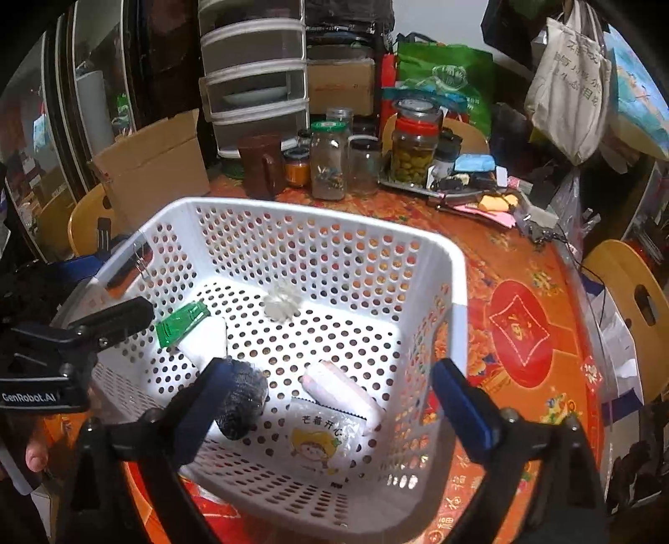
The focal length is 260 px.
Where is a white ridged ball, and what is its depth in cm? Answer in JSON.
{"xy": [281, 304], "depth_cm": 29.2}
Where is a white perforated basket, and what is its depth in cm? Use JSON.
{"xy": [456, 268], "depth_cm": 16.8}
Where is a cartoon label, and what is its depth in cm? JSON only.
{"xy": [330, 419], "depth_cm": 18.8}
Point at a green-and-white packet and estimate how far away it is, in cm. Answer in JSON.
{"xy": [180, 322], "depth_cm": 25.0}
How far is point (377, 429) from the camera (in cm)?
19.8
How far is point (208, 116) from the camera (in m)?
0.48
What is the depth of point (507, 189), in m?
0.45
